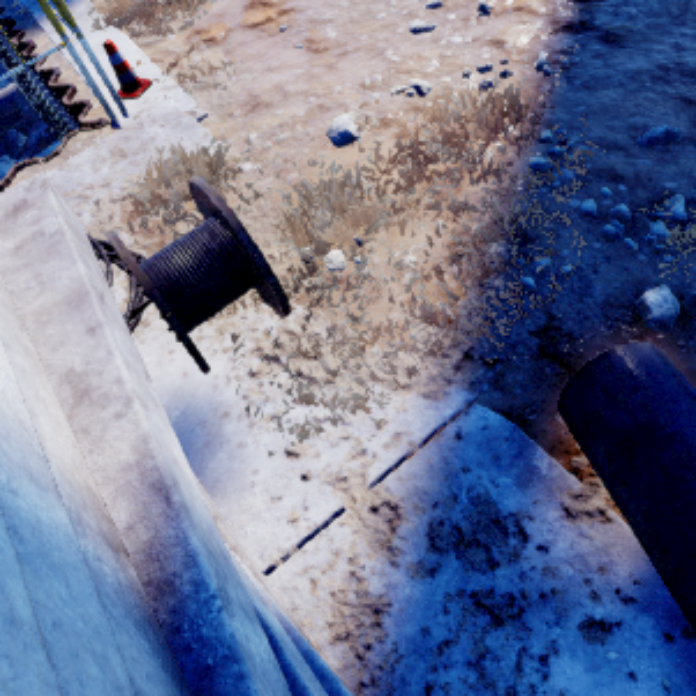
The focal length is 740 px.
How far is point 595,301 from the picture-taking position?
3534 millimetres

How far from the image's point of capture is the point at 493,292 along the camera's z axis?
3.67 m

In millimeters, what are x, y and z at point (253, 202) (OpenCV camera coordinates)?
(-613, -968, 4732)

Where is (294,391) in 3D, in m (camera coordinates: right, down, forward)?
(-0.26, 0.19, 3.78)

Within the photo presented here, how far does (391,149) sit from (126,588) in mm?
3647

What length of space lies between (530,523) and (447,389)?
73 cm

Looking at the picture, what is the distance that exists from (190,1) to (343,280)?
14.8 ft

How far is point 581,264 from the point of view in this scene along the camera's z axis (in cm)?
367

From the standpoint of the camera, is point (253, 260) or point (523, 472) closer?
point (523, 472)

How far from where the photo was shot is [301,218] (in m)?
4.34

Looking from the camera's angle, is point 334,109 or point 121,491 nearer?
point 121,491

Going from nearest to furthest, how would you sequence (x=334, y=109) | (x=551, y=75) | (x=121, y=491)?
(x=121, y=491)
(x=551, y=75)
(x=334, y=109)

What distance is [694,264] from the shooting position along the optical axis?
351cm

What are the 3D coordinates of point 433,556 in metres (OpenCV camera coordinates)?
(0.35, 0.80, 3.10)

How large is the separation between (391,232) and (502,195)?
67 centimetres

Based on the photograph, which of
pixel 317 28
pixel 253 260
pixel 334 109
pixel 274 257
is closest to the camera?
pixel 253 260

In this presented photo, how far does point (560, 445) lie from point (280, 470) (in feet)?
4.14

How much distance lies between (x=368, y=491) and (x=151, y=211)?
2707 mm

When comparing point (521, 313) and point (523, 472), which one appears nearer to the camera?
point (523, 472)

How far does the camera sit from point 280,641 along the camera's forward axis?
6.17 feet

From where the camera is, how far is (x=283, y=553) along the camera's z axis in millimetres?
3292

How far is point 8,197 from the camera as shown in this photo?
281 centimetres

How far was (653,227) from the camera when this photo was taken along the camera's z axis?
3.66 metres
